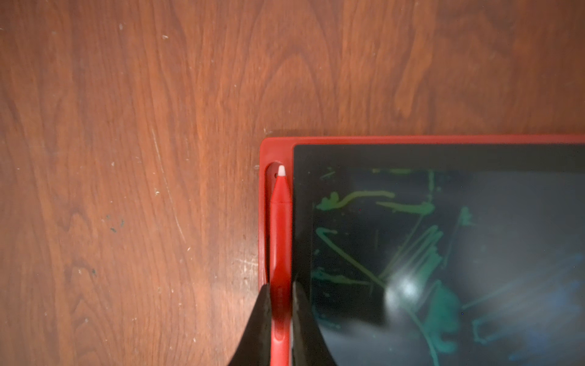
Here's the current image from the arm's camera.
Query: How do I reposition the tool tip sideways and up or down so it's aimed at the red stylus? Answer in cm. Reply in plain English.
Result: Just 0.2 cm left and 4.3 cm up.
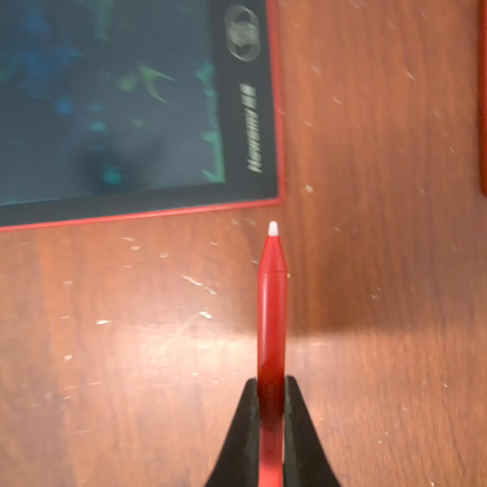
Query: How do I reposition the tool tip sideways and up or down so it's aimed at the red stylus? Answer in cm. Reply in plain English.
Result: Just 0.2 cm left and 2.0 cm up.
